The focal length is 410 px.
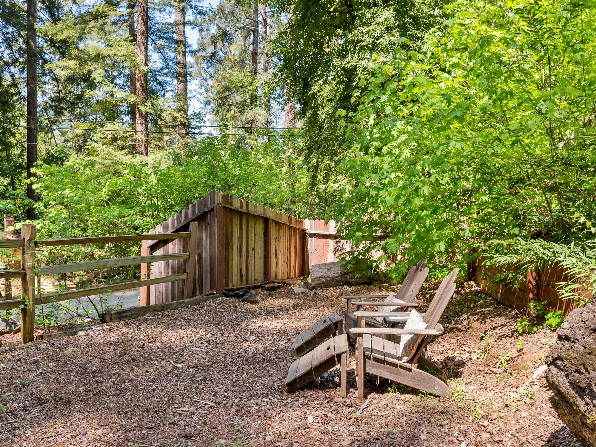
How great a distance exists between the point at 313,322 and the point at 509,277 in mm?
2683

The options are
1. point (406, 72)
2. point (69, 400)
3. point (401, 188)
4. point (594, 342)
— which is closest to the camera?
point (594, 342)

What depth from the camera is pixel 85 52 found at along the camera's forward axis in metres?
15.5

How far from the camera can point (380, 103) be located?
4.96 meters

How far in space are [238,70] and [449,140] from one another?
58.8 ft

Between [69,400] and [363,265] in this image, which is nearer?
[69,400]

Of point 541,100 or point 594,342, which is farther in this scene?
point 541,100

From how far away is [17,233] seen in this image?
10485 millimetres

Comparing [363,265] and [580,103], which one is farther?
[363,265]

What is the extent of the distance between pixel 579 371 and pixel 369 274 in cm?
589

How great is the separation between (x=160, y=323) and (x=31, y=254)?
178cm

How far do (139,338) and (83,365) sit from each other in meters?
0.92

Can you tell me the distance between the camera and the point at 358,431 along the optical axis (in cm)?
281

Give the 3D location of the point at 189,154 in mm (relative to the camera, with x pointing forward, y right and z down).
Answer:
(11088, -2963, -1874)

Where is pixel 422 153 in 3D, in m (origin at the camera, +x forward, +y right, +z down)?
(4.59, 1.38, -0.78)

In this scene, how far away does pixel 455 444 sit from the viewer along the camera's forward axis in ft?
8.28

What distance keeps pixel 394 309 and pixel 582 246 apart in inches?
72.3

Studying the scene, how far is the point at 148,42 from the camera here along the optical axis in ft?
59.7

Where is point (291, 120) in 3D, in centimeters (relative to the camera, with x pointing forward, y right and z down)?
(1904, -33, -478)

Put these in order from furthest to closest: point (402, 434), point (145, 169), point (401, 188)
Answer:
point (145, 169)
point (401, 188)
point (402, 434)

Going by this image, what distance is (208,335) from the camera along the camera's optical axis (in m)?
5.07

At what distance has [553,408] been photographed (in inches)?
91.8

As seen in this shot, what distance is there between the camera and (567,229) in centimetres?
365
